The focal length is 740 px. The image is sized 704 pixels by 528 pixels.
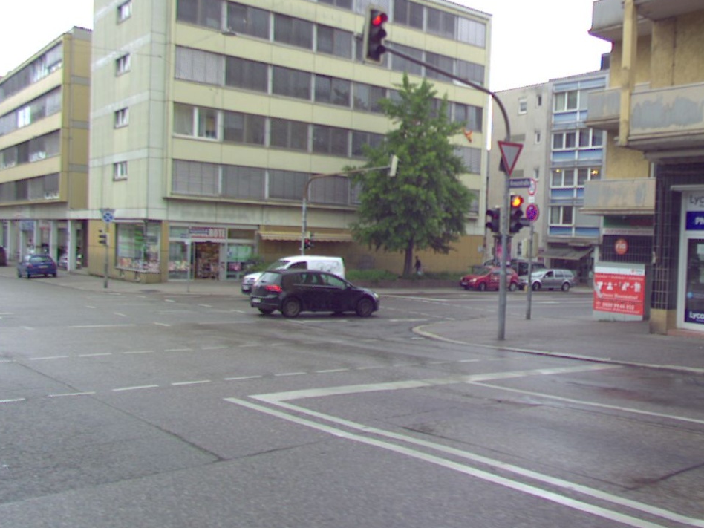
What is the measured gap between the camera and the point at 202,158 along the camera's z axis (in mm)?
42639

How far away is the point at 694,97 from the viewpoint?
13.6m

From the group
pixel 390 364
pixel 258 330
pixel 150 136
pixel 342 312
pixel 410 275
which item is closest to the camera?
pixel 390 364

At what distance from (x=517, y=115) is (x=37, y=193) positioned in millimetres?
38074

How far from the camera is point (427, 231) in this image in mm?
42188

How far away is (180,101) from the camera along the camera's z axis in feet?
137

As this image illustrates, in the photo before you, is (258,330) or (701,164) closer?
(701,164)

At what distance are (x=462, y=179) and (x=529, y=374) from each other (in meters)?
42.9

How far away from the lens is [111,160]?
46.9 metres

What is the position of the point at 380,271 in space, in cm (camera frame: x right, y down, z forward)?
(203, 50, 4975)

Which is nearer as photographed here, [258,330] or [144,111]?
[258,330]

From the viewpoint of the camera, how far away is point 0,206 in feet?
242

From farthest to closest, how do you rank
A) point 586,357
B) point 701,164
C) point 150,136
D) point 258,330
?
point 150,136 > point 258,330 > point 701,164 > point 586,357

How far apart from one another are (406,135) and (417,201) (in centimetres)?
582

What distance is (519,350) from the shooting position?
14.4 meters

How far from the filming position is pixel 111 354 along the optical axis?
13364 millimetres

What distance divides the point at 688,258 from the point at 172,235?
32.1 metres

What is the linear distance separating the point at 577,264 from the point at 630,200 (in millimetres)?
32329

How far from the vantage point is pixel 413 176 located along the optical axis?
136ft

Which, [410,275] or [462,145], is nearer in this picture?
[410,275]

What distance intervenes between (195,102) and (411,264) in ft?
49.4

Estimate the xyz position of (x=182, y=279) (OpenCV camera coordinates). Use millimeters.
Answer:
(-9142, 833, 43137)

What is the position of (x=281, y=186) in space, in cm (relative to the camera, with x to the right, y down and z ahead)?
(-401, -445, 4525)
